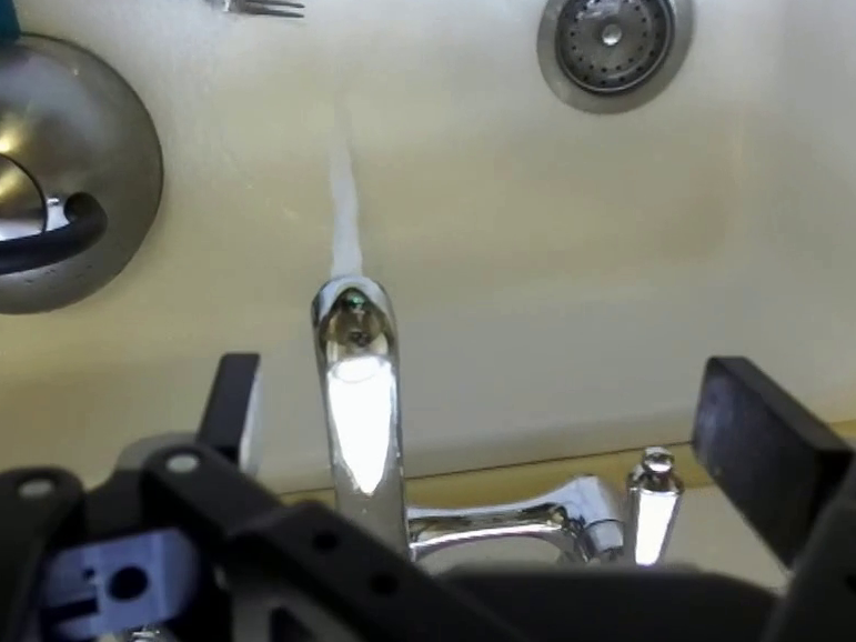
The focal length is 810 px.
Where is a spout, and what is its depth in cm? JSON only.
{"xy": [353, 319], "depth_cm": 26.7}
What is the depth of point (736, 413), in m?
0.143
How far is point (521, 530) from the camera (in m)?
0.376
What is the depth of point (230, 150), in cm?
61.6
